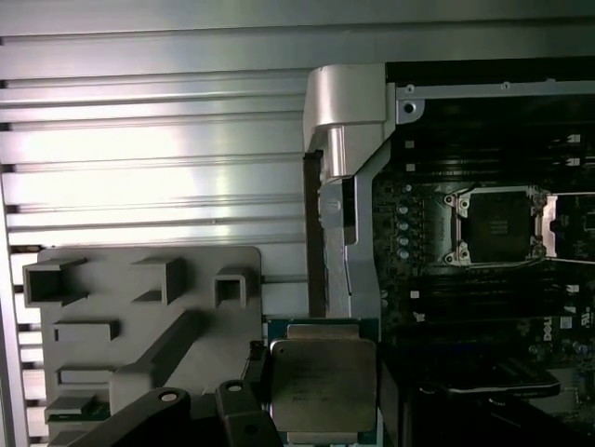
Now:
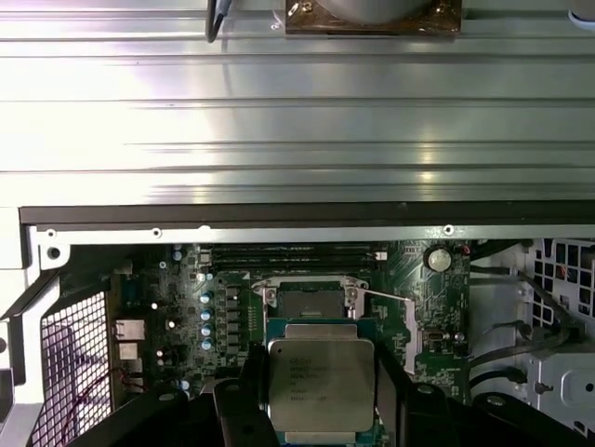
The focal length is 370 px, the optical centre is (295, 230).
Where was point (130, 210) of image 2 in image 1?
[485, 65]
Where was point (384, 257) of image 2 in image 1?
[577, 163]
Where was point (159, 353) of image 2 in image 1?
hidden
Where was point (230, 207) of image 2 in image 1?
[577, 59]
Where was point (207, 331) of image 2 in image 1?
[406, 241]
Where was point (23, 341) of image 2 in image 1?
[354, 203]
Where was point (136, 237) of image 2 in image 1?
[485, 91]
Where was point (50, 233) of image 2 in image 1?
[409, 88]
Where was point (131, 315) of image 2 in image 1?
hidden
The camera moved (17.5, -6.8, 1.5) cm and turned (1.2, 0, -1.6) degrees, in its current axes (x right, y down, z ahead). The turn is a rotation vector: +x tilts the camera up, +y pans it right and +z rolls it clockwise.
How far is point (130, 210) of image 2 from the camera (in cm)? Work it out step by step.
Match in image 1: (485, 65)
Lens distortion: small
Without the rotation = (485, 65) rotated by (-1.2, 0, 1.6) degrees = (488, 80)
Disparity in x = 488 - 130 = 358 px
Pixels from centre = 488 - 295 = 193 px
Depth = (focal length * move right - pixels from centre * move ahead) / disparity = (370 * 17.5 - 193 * 1.5) / 358 = (6475 - 289.5) / 358 = 6185.5 / 358 = 17.3 cm
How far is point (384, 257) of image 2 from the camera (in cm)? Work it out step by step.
Match in image 1: (577, 163)
Lens distortion: small
Without the rotation = (577, 163) rotated by (-1.2, 0, 1.6) degrees = (578, 179)
Disparity in x = 578 - 384 = 194 px
Pixels from centre = 578 - 295 = 283 px
Depth = (focal length * move right - pixels from centre * move ahead) / disparity = (370 * 17.5 - 283 * 1.5) / 194 = (6475 - 424.5) / 194 = 6050.5 / 194 = 31.2 cm
